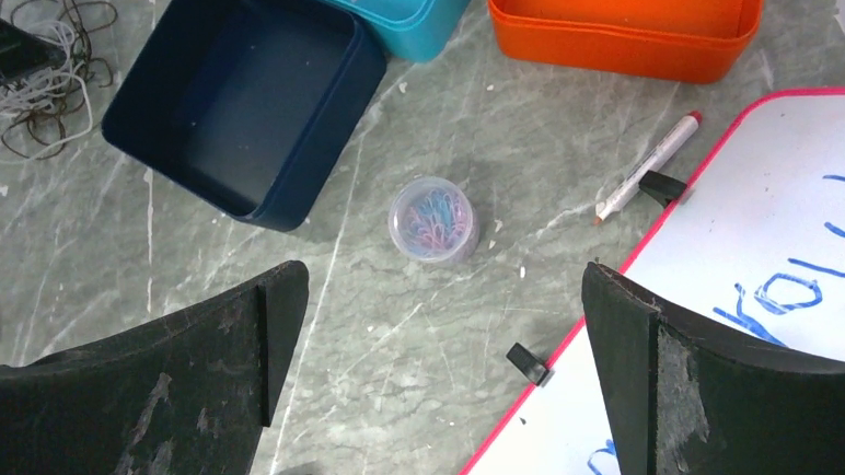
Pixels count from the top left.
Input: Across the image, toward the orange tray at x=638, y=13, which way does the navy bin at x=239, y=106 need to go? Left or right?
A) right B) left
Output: A) right
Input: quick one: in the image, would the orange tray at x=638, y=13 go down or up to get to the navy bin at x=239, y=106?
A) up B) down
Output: B) down
